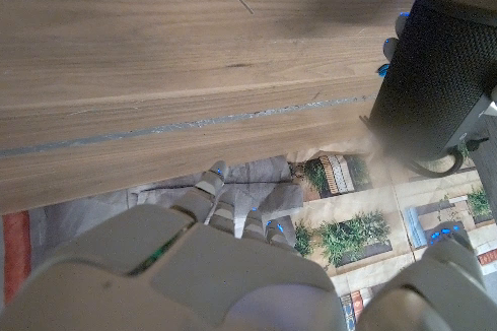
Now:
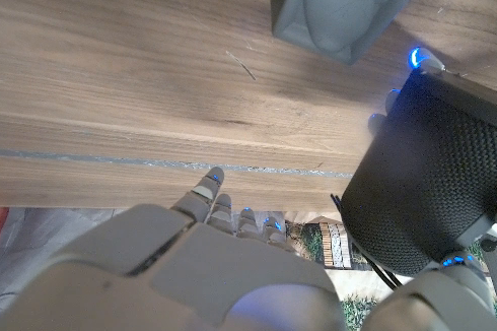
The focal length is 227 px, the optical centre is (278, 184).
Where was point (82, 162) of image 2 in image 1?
[93, 145]
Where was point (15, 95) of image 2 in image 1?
[23, 84]
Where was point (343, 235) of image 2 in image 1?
[343, 163]
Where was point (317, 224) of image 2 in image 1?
[318, 159]
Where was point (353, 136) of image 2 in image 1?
[347, 56]
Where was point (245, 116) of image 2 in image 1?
[245, 57]
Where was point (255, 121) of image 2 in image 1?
[254, 60]
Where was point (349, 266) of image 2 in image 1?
[352, 189]
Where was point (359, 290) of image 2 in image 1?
[364, 207]
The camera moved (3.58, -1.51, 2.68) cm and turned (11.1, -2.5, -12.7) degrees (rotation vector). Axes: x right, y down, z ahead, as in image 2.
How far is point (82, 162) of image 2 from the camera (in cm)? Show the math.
Match in image 1: (93, 145)
Lens distortion: small
Without the rotation = (93, 145) rotated by (-11.1, 2.5, 12.7) degrees = (121, 153)
Disparity in x = 121 - 82 = 39 px
Pixels from centre = 121 - 278 = -157 px
Depth = (focal length × move right - pixels from centre × move ahead) / disparity = (227 × 3.58 - (-157) × 2.68) / 39 = (812.66 - (-420.76)) / 39 = 1233.42 / 39 = 31.6 cm
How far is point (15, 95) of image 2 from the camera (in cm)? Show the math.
Match in image 1: (23, 84)
Lens distortion: small, but non-square pixels can throw off triangulation
Depth ≈ 20.6 cm
